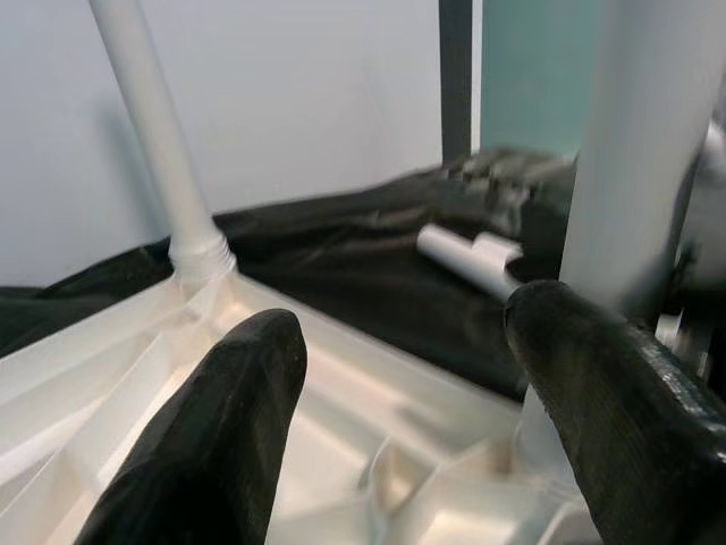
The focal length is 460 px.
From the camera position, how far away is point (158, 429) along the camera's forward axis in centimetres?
6.1

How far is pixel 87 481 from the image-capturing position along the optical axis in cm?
22.1

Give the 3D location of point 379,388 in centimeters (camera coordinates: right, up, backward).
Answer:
(0.6, -6.2, -24.7)

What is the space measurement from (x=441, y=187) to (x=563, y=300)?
1.459ft

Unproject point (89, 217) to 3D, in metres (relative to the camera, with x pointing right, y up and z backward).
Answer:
(-0.285, 0.057, -0.467)

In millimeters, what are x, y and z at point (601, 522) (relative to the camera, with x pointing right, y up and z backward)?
(36, -39, -71)

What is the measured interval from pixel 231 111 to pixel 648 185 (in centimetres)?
49.8

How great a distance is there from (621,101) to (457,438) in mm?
156

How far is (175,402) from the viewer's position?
0.064m

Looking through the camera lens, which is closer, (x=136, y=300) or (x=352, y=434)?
(x=352, y=434)

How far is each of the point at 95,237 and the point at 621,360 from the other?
522 millimetres

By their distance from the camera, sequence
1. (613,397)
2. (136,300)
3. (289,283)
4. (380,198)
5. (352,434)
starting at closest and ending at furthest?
(613,397) → (352,434) → (136,300) → (289,283) → (380,198)

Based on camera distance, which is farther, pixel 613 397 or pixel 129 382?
pixel 129 382

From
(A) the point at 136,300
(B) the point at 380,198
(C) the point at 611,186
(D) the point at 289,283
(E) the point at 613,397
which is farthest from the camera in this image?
(B) the point at 380,198

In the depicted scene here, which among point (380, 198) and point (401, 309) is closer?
point (401, 309)

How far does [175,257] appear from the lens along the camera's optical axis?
1.019 feet

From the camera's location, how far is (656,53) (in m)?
0.112

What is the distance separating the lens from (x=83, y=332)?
28.5 centimetres

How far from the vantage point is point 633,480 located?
0.062m

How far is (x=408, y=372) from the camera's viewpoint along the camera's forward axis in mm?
240

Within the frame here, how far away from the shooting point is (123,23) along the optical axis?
0.258 metres

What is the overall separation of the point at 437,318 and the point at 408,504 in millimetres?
159

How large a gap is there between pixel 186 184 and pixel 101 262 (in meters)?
0.183
